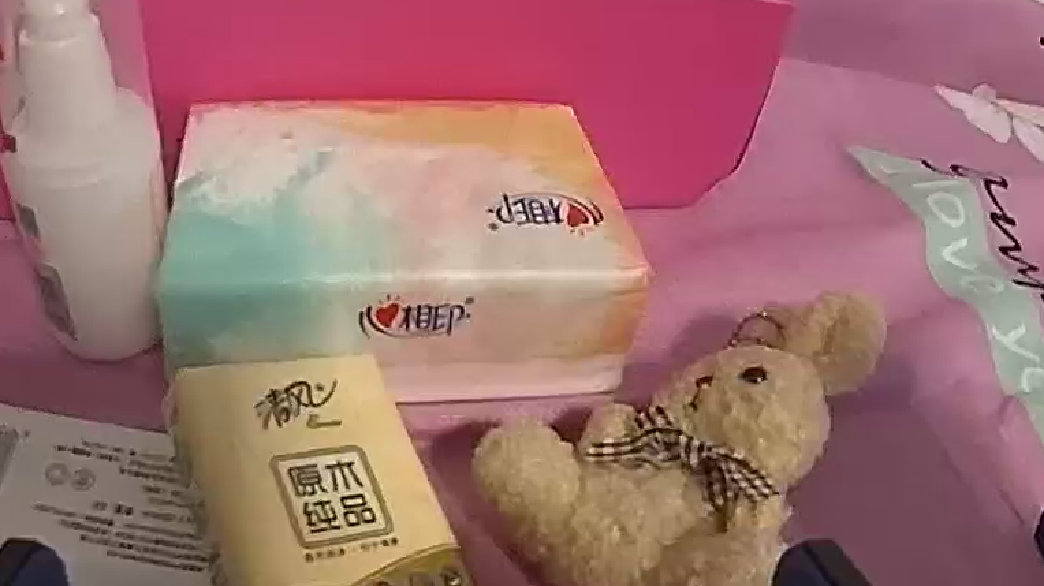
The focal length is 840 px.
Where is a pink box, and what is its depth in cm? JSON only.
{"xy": [666, 73], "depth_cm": 26.6}
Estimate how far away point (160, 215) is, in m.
0.224
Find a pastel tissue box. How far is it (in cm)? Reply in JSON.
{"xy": [452, 239], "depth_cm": 20.8}
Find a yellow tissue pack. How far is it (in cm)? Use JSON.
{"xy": [339, 566], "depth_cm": 16.7}
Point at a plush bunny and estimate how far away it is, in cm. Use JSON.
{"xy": [651, 523], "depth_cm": 17.5}
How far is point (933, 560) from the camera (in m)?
0.204
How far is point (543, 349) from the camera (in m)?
0.222
